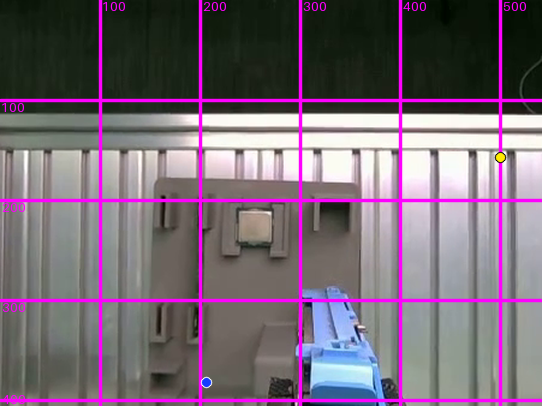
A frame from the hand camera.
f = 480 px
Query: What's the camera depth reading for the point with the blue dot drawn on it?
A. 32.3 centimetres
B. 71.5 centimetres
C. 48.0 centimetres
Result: C.
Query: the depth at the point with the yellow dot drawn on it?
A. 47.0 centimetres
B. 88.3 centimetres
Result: A.
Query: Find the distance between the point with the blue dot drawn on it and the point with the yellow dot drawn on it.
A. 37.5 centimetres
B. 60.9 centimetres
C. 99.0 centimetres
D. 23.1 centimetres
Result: A.
